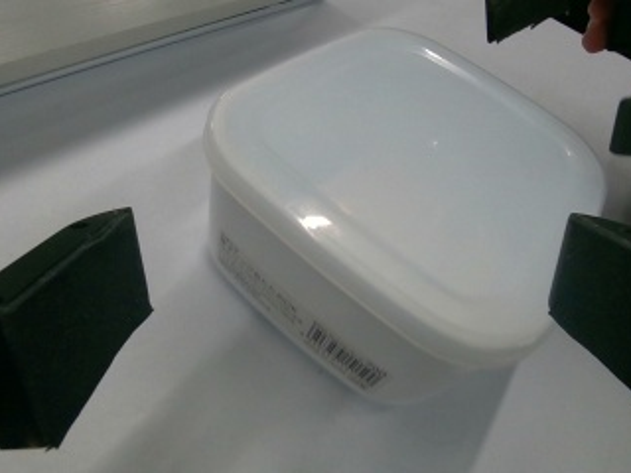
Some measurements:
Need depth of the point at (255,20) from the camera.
Approx. 27.9 cm.

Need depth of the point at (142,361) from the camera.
Approx. 13.8 cm.

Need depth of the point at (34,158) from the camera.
Approx. 17.4 cm.

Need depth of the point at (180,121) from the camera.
Approx. 20.9 cm.

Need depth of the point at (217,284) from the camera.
Approx. 16.2 cm.

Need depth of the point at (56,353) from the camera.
Approx. 6.6 cm.

